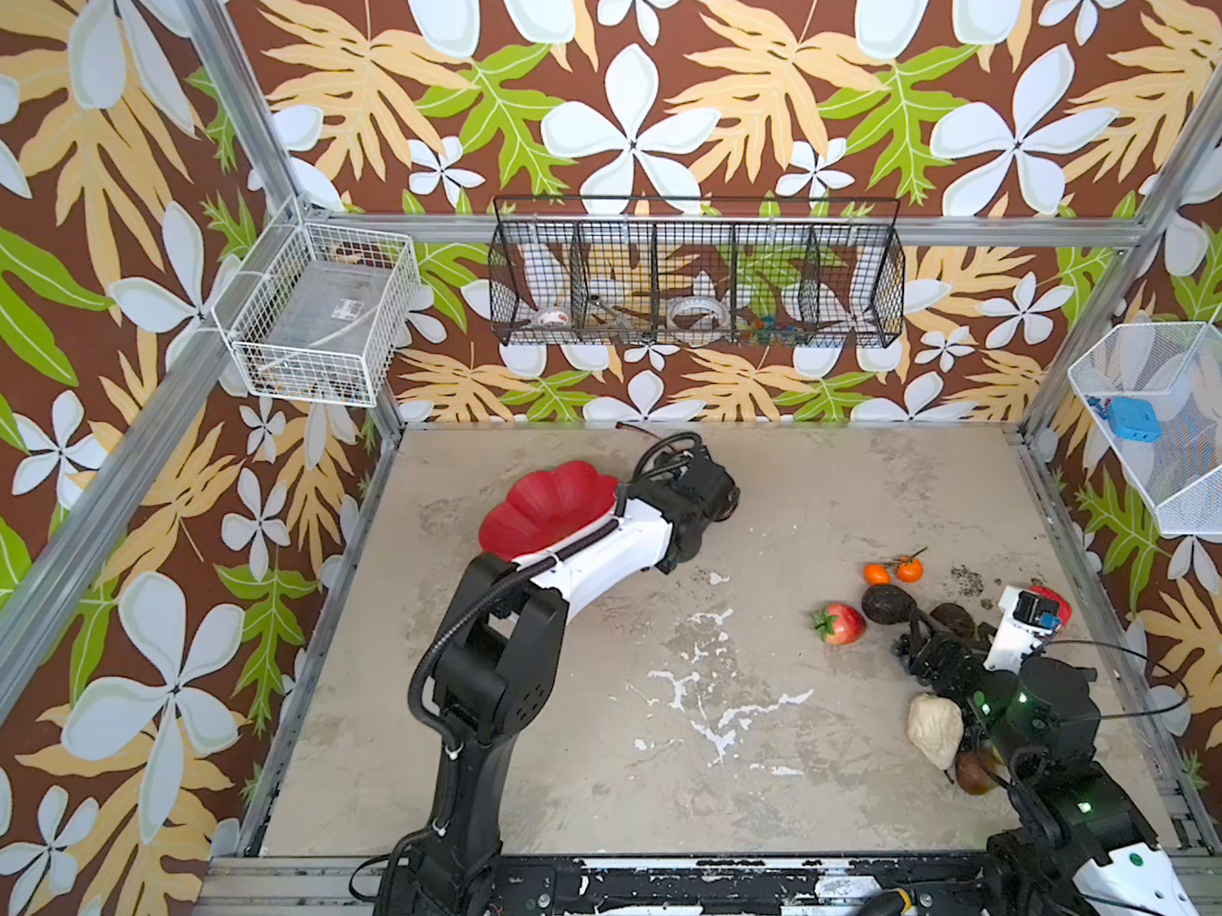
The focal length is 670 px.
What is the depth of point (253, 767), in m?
0.871
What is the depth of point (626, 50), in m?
0.782
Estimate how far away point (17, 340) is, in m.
0.542
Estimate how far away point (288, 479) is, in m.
0.944
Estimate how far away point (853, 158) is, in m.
0.882
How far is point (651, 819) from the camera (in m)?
0.818
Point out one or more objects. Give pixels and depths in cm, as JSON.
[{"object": "dark avocado", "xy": [887, 604], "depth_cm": 94.3}, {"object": "red apple with leaf", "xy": [837, 624], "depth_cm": 93.1}, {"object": "blue object in basket", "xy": [1133, 418], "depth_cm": 87.2}, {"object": "black wire basket", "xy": [756, 273], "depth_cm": 99.3}, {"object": "brown round fruit", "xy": [975, 777], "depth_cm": 80.4}, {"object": "orange tangerines on twig", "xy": [908, 569], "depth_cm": 101.2}]
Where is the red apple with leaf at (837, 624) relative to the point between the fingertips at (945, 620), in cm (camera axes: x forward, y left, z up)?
12.7, 9.9, -3.0
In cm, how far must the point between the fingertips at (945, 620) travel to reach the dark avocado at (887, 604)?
14.2
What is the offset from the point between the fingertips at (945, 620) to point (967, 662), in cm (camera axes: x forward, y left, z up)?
-10.8, 2.0, -2.3
